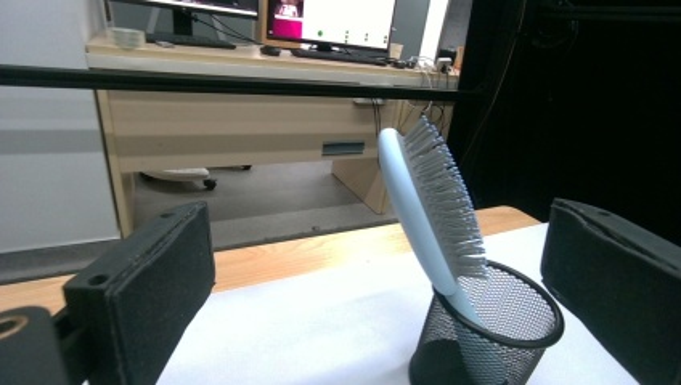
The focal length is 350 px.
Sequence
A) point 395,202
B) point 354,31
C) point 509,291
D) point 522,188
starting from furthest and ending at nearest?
point 354,31, point 522,188, point 509,291, point 395,202

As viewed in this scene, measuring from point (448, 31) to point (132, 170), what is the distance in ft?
16.155

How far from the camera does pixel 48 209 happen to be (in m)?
1.141

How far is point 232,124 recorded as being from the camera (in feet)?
4.327

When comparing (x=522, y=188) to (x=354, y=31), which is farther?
(x=354, y=31)

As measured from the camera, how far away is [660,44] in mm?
1026

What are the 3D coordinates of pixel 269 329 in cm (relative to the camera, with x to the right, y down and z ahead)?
(-6.5, 12.4, 31.6)

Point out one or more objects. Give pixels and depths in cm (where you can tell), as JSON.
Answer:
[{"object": "hairbrush", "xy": [426, 209], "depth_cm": 19.3}, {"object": "wooden desk", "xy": [241, 121], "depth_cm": 133.0}, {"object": "cup", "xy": [490, 329]}]

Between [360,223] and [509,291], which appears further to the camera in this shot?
[360,223]

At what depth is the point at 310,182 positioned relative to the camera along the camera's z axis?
2.102m

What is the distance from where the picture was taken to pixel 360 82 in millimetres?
1423

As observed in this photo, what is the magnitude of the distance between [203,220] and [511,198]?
1.731 metres

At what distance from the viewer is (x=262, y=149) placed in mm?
1429

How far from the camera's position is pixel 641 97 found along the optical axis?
1.094 m

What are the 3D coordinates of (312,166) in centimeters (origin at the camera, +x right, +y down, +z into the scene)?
(-19.1, -17.8, 232.5)

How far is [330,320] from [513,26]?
133.7 centimetres

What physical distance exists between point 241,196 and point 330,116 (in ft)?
2.247

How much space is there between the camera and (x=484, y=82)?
136.7 cm
